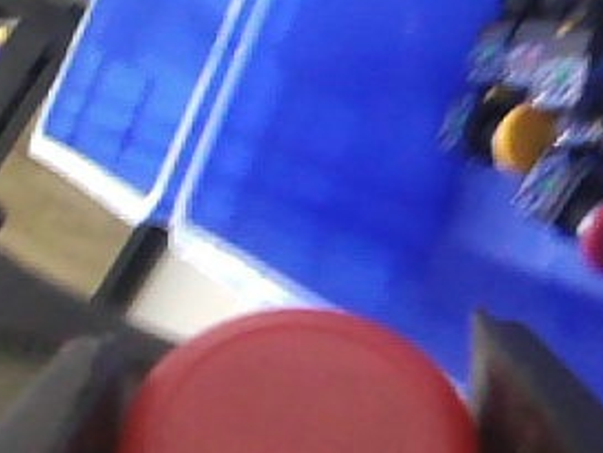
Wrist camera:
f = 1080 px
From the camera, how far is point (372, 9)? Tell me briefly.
Looks like 24.3 inches.

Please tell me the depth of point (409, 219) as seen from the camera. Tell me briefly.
Roughly 25.5 inches from the viewpoint.

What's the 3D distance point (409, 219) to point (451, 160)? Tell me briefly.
Around 1.7 inches.

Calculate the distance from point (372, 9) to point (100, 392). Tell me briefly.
Best guess: 21.2 inches.

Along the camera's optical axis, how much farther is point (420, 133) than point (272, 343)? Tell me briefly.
Around 20.7 inches, I think.

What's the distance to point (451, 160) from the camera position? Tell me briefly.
25.7 inches, roughly.

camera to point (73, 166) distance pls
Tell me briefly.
Somewhere near 33.8 inches.

